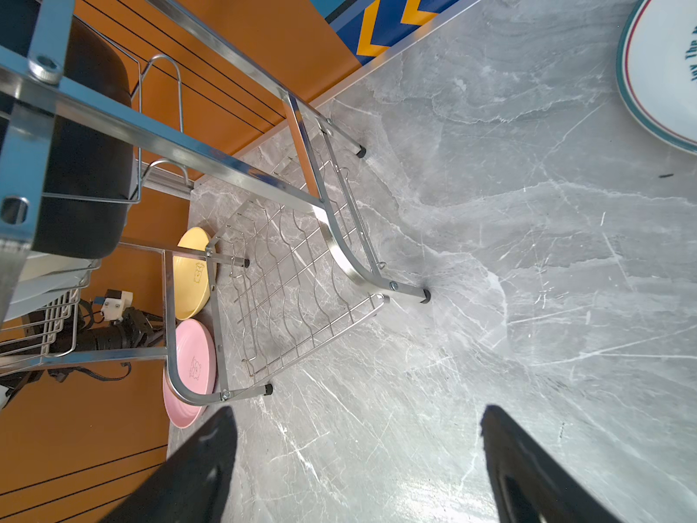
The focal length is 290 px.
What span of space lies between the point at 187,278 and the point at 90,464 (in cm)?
39.3

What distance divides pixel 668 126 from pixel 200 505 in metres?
0.365

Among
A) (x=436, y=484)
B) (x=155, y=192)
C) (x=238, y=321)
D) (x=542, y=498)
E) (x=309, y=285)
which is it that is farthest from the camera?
(x=155, y=192)

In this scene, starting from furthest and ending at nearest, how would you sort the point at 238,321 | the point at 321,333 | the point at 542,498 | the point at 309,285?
the point at 238,321 → the point at 309,285 → the point at 321,333 → the point at 542,498

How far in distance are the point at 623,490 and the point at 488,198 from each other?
258 millimetres

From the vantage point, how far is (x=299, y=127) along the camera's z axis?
0.303m

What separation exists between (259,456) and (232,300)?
267 millimetres

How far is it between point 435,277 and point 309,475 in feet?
1.026

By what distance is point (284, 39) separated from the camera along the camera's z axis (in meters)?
0.457

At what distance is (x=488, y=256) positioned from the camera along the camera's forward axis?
31.0 cm

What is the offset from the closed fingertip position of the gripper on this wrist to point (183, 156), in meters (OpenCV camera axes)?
(-0.096, -0.104, 0.074)

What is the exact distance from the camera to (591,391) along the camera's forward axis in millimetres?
244

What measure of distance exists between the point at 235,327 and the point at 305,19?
1.667ft

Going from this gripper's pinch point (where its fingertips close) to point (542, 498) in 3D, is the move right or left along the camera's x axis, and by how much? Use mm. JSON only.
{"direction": "right", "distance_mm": 41}

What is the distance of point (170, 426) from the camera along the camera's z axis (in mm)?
693

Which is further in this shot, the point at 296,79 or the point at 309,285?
the point at 296,79

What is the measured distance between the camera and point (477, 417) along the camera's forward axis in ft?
0.972

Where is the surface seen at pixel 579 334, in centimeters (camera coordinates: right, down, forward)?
(20.5, 6.1, 25.5)

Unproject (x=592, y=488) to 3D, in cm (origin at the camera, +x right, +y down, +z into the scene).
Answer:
(19.9, 17.2, 23.7)

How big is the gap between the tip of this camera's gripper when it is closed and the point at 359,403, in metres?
0.316

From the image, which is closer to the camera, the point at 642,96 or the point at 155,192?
the point at 642,96

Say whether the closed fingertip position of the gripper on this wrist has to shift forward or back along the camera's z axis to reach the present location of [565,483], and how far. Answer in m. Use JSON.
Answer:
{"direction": "back", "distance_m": 0.033}

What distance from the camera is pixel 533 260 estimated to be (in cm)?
28.4

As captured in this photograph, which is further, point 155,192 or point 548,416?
point 155,192

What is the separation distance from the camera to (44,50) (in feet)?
0.463

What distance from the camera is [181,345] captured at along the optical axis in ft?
2.194

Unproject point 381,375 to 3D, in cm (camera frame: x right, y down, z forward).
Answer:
(4.2, 13.3, 37.1)
